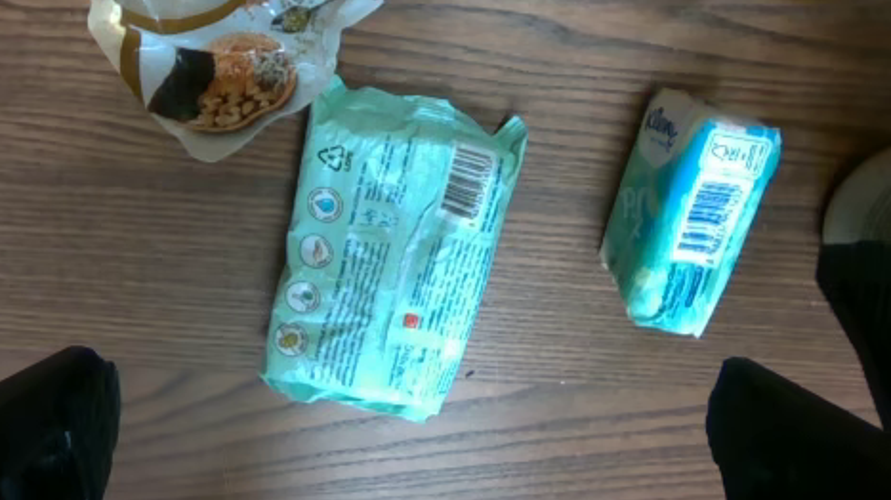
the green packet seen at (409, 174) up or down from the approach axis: Down.
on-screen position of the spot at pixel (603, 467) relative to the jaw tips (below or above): Below.
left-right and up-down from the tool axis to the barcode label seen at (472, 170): Right: 0.023 m, down: 0.026 m.
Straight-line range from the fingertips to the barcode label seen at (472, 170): 0.129 m.
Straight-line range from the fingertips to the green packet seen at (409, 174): 0.126 m.
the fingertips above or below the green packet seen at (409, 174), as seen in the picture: Below.
